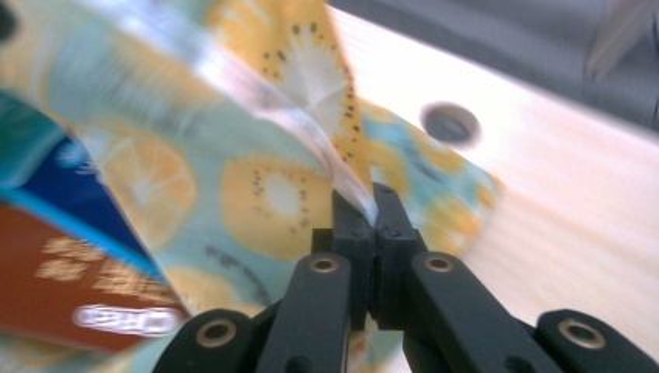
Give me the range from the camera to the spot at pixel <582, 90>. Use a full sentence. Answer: From where the picture was taken, the spot at pixel <582, 90> is about 141.5 centimetres away.
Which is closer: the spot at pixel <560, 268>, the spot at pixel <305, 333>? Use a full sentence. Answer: Looking at the spot at pixel <560, 268> and the spot at pixel <305, 333>, the camera sits closer to the spot at pixel <305, 333>.
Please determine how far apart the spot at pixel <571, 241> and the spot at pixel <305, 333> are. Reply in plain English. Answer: Straight-line distance, the spot at pixel <571, 241> to the spot at pixel <305, 333>: 26.0 centimetres.
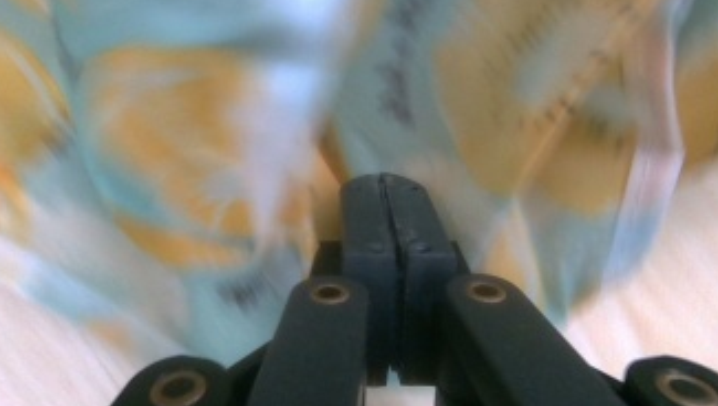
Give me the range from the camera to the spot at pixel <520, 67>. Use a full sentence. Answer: From where the picture was taken, the spot at pixel <520, 67> is about 10.2 centimetres away.
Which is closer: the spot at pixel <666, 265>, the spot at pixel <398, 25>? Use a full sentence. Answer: Looking at the spot at pixel <666, 265> and the spot at pixel <398, 25>, the camera sits closer to the spot at pixel <398, 25>.
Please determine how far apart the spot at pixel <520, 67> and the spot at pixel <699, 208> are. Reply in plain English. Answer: Straight-line distance, the spot at pixel <520, 67> to the spot at pixel <699, 208>: 7.6 centimetres.
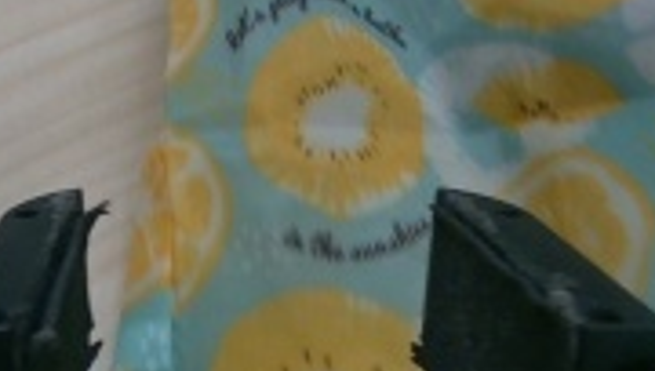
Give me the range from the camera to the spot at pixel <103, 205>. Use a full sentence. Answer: From where the picture was taken, the spot at pixel <103, 205> is about 19.3 centimetres away.
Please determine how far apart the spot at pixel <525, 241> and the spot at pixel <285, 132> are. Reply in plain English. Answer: Straight-line distance, the spot at pixel <525, 241> to the spot at pixel <285, 132>: 10.4 centimetres.
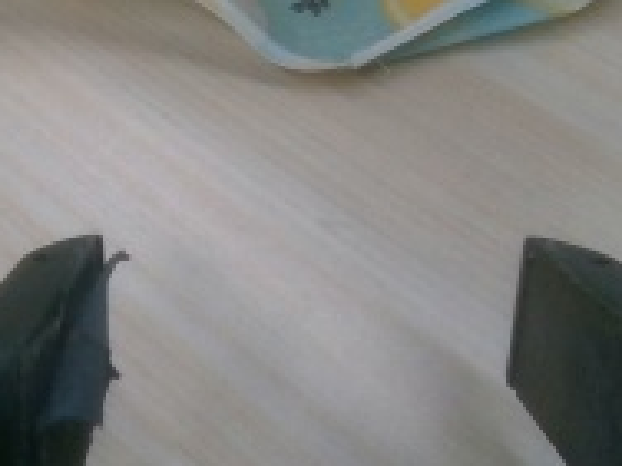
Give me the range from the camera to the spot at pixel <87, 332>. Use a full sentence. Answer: From where the picture was taken, the spot at pixel <87, 332> is about 8.5 centimetres away.
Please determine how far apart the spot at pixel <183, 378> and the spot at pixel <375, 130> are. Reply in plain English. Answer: Straight-line distance, the spot at pixel <183, 378> to the spot at pixel <375, 130>: 6.2 centimetres.
